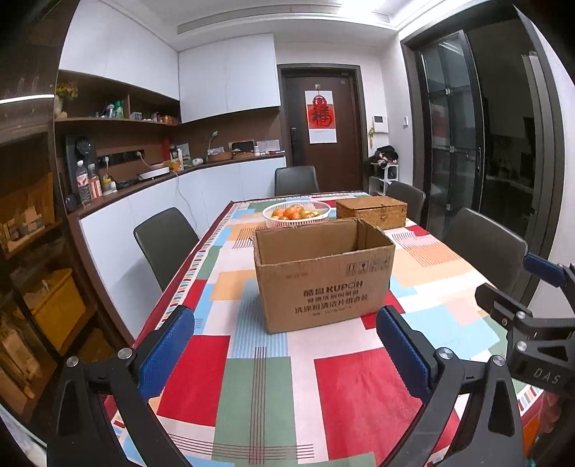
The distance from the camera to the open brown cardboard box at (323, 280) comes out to 0.341 m.
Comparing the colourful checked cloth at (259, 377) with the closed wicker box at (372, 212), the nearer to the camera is the colourful checked cloth.
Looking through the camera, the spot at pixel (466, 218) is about 0.616 m away.
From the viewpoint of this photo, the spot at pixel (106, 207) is 0.796 m away.
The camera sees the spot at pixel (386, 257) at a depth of 0.339 m.
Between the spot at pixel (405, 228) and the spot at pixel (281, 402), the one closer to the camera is the spot at pixel (281, 402).
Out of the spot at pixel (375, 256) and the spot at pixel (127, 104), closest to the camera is the spot at pixel (375, 256).
